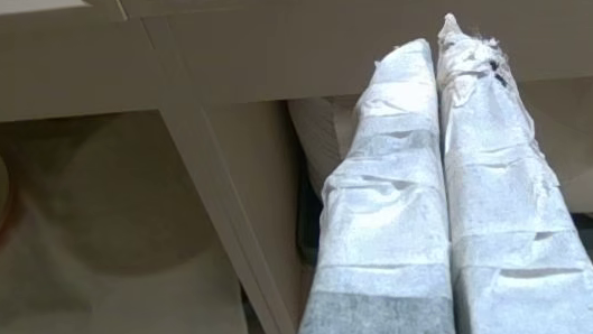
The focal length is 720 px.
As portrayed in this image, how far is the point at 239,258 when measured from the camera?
646mm

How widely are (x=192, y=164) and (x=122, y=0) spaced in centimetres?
16.4

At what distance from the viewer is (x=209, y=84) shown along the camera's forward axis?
17.98 inches

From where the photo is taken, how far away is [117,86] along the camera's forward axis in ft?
1.518

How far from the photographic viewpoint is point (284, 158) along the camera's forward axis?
729 mm

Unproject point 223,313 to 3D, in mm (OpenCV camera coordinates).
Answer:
(-73, 149, 774)

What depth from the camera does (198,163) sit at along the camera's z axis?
0.534 metres

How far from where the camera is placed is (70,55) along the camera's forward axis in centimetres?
43.8

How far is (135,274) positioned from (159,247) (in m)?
0.036

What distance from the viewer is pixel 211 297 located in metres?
0.774

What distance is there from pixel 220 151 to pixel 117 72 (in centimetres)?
10.6

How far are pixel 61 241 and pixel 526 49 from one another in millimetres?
591

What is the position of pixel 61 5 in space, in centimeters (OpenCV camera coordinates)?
(-13.0, -9.1, 40.7)

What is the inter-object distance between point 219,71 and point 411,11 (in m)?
0.126

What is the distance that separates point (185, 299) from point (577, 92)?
0.446 m

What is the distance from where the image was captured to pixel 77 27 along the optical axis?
1.371ft

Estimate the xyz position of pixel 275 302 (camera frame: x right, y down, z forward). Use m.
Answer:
(-0.019, 0.128, 0.712)

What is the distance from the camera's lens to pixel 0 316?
0.814 m
